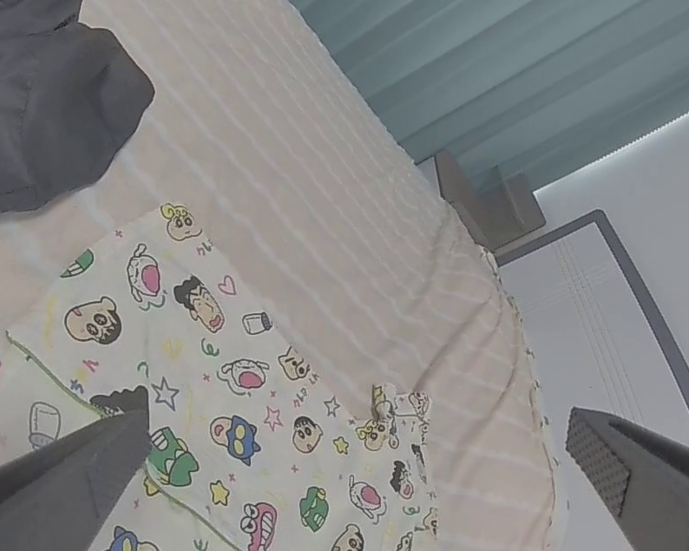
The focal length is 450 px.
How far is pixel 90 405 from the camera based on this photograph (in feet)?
1.007

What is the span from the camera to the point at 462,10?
128.7cm

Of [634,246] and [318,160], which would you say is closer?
[318,160]

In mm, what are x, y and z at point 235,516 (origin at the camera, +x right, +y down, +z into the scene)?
(-93, 209, 367)

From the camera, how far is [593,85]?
1414mm

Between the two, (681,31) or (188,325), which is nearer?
(188,325)

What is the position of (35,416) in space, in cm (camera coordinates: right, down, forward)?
(-20.9, 10.3, 27.1)

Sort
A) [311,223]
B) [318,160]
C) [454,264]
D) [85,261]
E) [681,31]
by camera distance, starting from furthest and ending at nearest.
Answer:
[681,31] > [454,264] > [318,160] > [311,223] > [85,261]

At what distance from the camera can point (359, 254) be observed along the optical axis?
0.784m

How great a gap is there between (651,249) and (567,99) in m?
0.640

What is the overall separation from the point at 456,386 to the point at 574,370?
546 millimetres

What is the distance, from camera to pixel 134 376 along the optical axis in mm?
348

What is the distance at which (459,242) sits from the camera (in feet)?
3.921

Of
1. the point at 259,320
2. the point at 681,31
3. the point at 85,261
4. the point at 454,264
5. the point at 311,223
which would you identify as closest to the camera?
the point at 85,261

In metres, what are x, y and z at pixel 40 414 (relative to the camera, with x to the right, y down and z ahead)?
(-0.208, 0.102, 0.275)

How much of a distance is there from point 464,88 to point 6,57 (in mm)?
1503

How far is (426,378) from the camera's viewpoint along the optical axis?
2.489ft

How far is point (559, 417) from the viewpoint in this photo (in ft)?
3.650

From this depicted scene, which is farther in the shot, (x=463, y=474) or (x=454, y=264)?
(x=454, y=264)

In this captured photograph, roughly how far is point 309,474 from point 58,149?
0.388 metres

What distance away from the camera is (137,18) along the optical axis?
0.501 meters

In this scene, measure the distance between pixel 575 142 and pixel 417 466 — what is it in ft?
4.915

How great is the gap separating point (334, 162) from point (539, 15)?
3.330 ft
